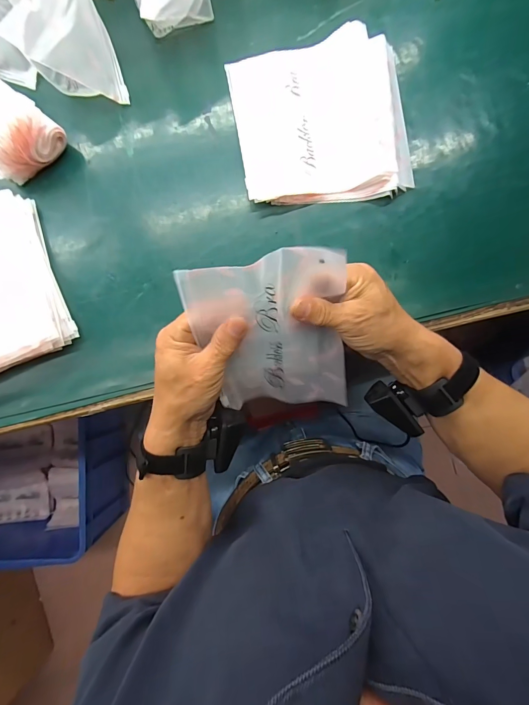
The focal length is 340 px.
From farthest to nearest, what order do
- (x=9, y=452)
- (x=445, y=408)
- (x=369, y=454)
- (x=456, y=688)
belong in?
(x=9, y=452), (x=369, y=454), (x=445, y=408), (x=456, y=688)

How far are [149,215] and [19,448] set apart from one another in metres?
1.081

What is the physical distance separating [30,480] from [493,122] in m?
1.433

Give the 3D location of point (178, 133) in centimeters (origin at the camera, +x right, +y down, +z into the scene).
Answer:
(-10.7, -27.4, 42.0)

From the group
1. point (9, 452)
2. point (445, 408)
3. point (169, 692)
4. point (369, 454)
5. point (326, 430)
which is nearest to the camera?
point (169, 692)

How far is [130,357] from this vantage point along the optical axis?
1.292ft

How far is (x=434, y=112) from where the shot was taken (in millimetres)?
416

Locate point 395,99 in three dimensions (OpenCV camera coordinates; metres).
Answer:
(0.159, -0.307, 0.407)

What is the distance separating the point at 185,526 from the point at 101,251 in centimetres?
32.7

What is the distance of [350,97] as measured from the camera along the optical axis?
40.2 cm

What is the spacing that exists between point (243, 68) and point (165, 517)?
20.81 inches

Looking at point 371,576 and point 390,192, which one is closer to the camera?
point 371,576

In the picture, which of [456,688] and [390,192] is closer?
[456,688]

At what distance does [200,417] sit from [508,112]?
1.685 feet

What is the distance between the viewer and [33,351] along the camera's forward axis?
1.199 ft

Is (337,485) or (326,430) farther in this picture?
(326,430)

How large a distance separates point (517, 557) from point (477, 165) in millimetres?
414

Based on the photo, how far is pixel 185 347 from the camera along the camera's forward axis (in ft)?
0.984

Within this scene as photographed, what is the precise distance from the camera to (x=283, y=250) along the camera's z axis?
28.4 centimetres

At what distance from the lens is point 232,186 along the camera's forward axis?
0.409 metres

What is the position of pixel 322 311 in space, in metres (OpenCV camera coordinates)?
(0.052, -0.037, 0.303)

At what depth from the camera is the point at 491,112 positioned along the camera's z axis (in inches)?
16.14

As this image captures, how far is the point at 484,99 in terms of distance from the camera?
0.413 metres
